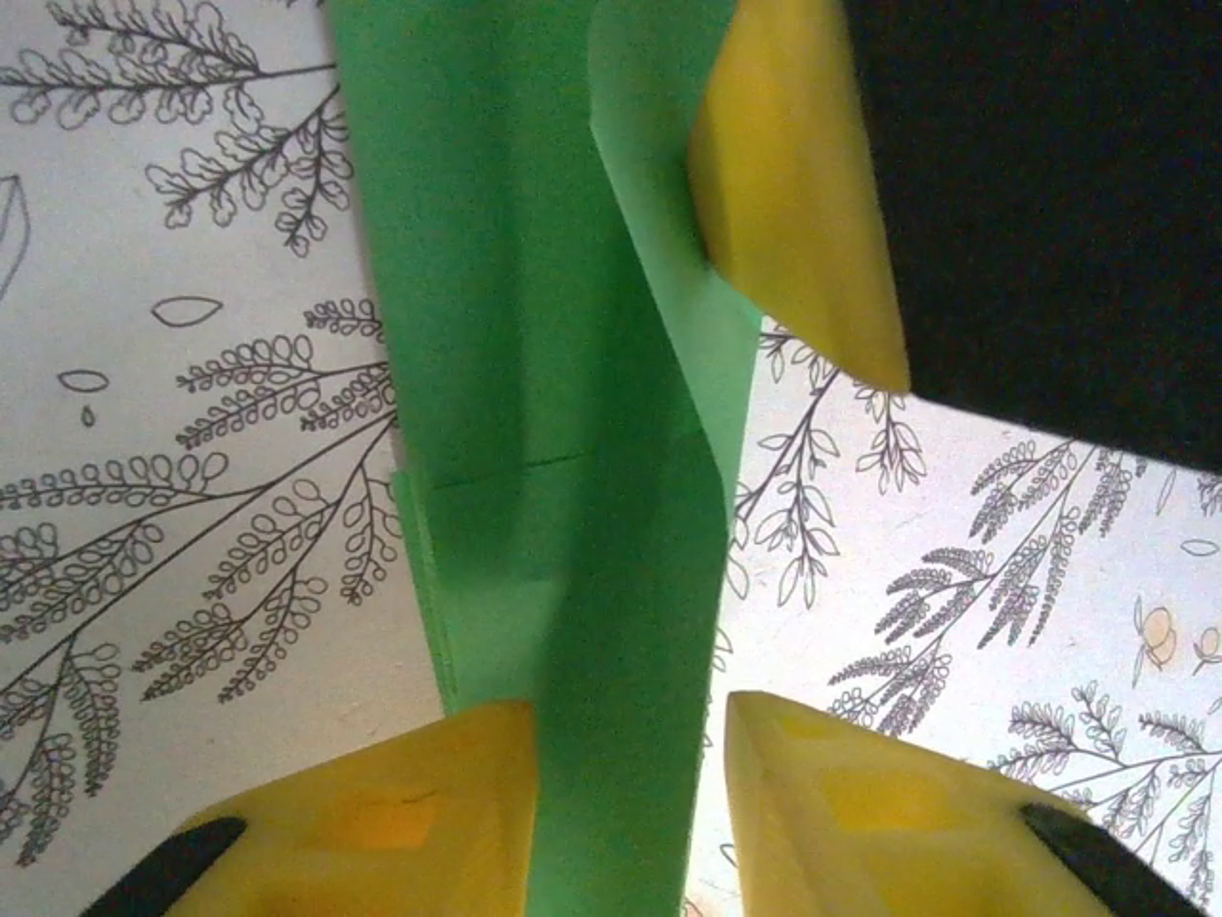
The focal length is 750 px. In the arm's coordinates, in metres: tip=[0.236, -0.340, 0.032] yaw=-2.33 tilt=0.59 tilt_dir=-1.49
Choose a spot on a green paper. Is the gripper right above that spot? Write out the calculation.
Green paper: at (562, 488)
Where the gripper would land: (587, 694)
Offset right in the picture ≈ -0.004 m
Offset up in the picture ≈ 0.031 m
Picture right, in the arm's axes = (cos(yaw), sin(yaw)) = (cos(-2.33), sin(-2.33)) = (-0.688, -0.725)
Picture up, in the arm's axes = (-sin(yaw), cos(yaw)) = (0.725, -0.688)
Move = offset right × picture right + offset up × picture up = -0.004 × (-0.688, -0.725) + 0.031 × (0.725, -0.688) = (0.025, -0.018) m
New position = tip + move = (0.236, -0.340) + (0.025, -0.018) = (0.261, -0.358) m
Distance to move = √(0.025² + (-0.018)²) = 0.031 m
Lined up (within 0.02 m)? 0.031 ≥ 0.02, so no
